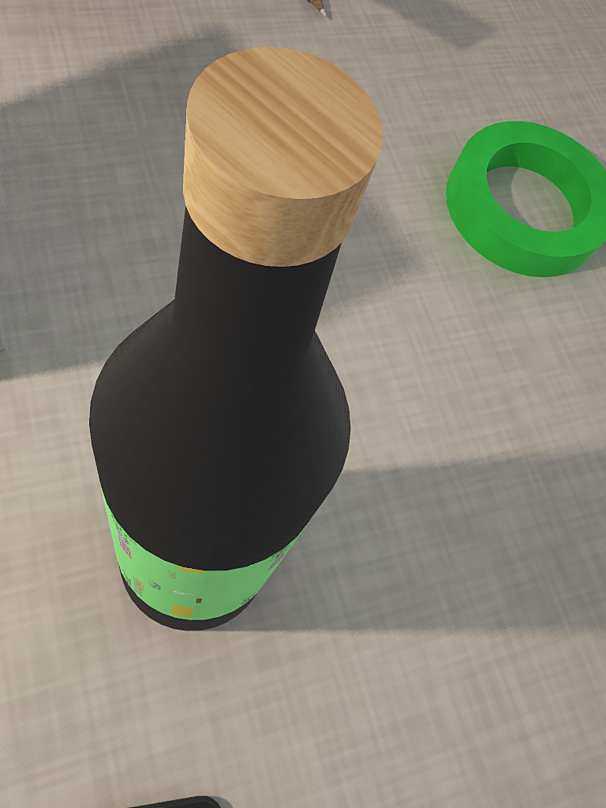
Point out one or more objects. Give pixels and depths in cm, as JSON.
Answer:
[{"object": "bottle", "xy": [234, 353], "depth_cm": 14.7}]

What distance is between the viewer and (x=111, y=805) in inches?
12.96

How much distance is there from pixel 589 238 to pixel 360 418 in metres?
0.20

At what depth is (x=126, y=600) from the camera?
0.37m

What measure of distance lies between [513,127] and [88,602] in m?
0.42

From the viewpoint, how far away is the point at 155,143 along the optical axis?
48.6 cm

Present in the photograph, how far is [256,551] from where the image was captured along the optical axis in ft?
0.70

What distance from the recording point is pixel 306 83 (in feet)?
0.38

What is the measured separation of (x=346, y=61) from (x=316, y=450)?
449 millimetres

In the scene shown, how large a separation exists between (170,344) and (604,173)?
452mm

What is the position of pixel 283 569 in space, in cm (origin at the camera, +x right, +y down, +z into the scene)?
(-1.0, 8.7, 38.6)

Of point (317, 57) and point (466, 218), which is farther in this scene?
point (466, 218)

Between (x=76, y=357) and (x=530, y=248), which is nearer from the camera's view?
(x=76, y=357)

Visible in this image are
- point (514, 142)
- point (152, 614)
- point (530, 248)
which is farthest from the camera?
point (514, 142)

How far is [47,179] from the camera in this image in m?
0.46

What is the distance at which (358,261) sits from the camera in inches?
18.76

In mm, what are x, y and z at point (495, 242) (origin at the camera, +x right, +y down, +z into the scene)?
(126, -106, 482)

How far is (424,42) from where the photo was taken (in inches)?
22.61
